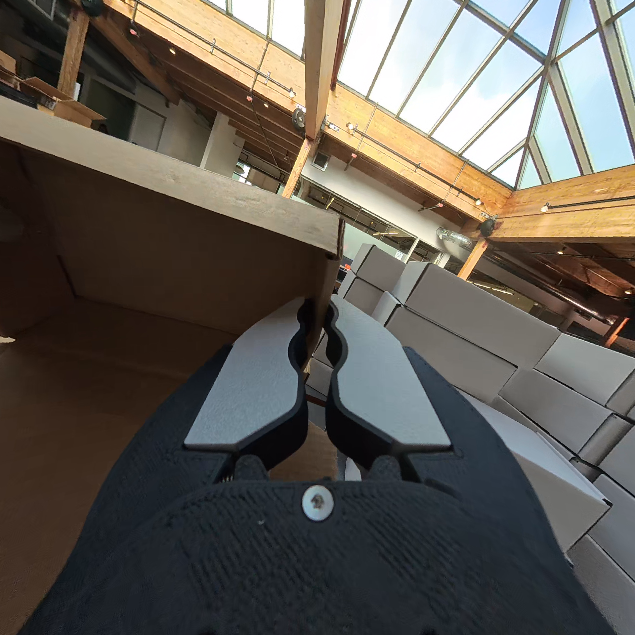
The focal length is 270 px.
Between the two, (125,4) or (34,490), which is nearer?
(34,490)

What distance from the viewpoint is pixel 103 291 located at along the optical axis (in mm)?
167

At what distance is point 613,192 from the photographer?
410.6 cm

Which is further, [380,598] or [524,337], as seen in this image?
[524,337]

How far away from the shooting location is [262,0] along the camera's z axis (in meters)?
4.888

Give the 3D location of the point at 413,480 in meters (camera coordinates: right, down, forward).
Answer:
(0.021, 0.036, 0.059)

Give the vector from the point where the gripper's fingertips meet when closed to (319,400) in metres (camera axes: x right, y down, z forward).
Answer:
(0.004, 0.151, 0.316)

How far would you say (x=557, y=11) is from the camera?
373.0 centimetres

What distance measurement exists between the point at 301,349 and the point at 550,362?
364 millimetres

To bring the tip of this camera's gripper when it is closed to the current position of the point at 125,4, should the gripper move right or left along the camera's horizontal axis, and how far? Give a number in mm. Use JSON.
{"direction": "left", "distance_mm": 3554}

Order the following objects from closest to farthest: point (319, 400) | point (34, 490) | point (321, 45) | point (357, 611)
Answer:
1. point (357, 611)
2. point (34, 490)
3. point (319, 400)
4. point (321, 45)

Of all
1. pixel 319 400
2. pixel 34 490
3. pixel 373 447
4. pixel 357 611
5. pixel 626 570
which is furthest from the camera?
pixel 319 400

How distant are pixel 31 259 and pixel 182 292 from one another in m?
0.071

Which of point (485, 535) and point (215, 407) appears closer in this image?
point (485, 535)

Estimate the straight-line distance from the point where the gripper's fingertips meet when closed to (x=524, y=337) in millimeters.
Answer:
258

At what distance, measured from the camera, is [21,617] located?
8.6 centimetres

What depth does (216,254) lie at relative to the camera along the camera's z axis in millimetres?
146

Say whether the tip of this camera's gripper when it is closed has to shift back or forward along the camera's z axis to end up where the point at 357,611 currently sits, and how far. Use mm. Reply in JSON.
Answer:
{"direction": "back", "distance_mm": 107}

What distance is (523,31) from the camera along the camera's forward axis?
13.359 feet

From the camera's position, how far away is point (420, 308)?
291 millimetres

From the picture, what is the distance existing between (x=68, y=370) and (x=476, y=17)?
666.3cm

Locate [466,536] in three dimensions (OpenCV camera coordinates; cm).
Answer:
(2.6, 3.7, 4.5)

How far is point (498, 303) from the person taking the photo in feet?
0.910

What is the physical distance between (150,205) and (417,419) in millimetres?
149

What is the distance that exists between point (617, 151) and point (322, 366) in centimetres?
673.7

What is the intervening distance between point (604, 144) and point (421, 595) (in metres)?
6.985

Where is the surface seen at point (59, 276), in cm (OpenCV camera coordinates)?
(-14.9, -2.3, 15.4)
